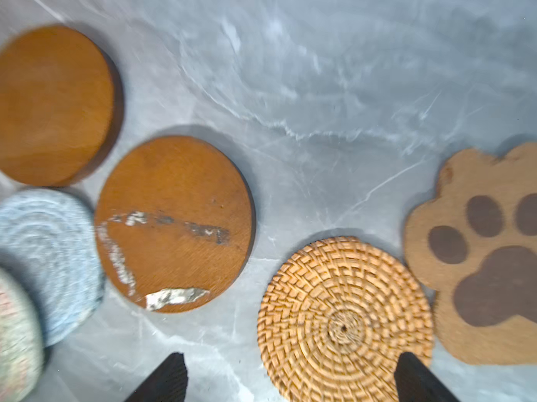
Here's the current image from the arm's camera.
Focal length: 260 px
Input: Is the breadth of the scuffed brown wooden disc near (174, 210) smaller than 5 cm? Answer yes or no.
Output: no
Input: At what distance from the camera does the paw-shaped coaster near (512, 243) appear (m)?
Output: 0.151 m
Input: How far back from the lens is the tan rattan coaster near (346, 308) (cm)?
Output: 16.1 cm
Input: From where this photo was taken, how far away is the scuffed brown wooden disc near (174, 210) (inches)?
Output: 6.7 in
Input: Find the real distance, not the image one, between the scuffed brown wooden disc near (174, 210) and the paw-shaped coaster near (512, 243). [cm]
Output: 20.8 cm
